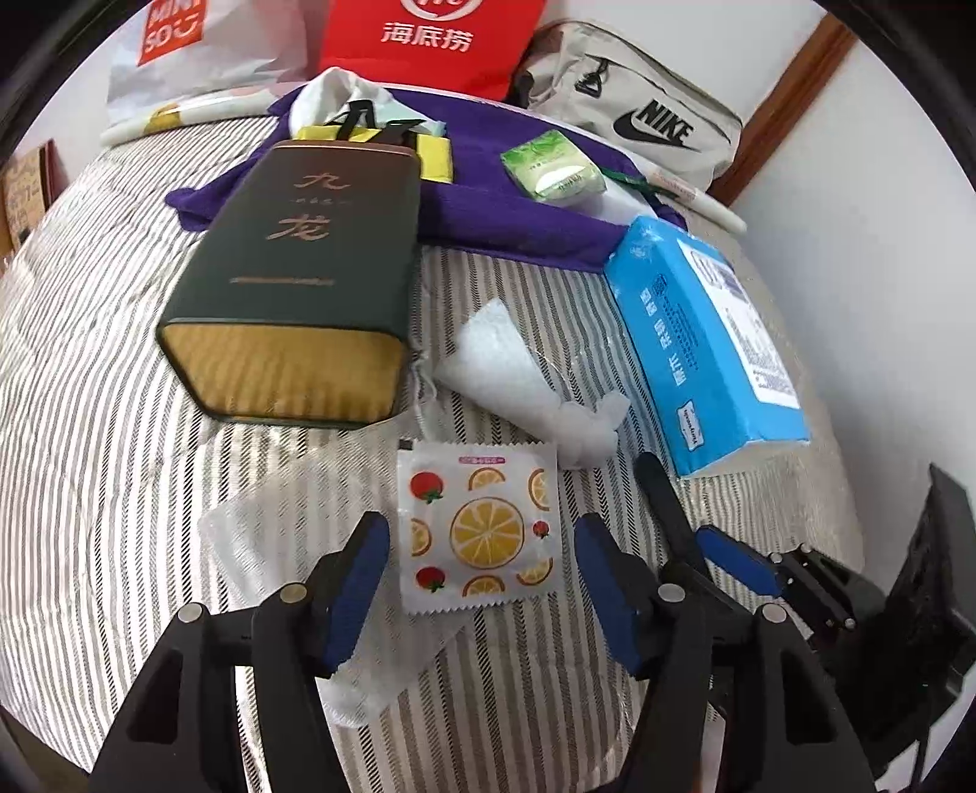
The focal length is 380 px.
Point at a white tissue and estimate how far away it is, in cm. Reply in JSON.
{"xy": [493, 367], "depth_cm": 16.1}
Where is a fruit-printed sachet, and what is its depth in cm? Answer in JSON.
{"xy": [479, 510], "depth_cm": 13.3}
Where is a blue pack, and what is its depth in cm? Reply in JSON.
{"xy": [723, 394], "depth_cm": 14.8}
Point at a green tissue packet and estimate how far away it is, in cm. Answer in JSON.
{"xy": [547, 166], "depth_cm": 22.2}
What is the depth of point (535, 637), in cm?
12.9
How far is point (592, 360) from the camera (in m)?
0.201
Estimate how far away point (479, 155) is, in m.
0.268
